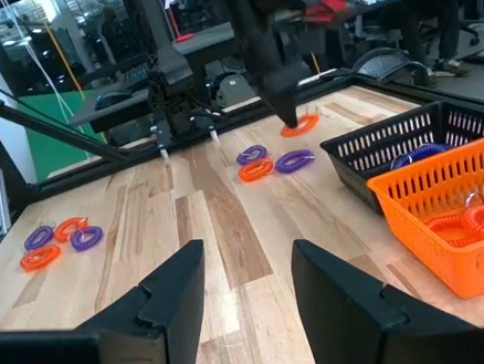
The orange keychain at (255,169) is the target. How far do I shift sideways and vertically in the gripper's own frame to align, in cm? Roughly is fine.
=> 4 cm right, 10 cm down
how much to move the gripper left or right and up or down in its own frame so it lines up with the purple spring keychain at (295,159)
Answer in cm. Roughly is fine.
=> 10 cm right, 8 cm down
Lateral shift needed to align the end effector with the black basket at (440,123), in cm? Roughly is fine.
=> 25 cm right
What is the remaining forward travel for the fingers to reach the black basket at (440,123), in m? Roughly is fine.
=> 0.32 m
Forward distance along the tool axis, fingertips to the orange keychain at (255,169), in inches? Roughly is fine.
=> 16 in
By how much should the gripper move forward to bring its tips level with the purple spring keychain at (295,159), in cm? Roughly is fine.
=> 41 cm
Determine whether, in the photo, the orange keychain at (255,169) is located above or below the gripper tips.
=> above
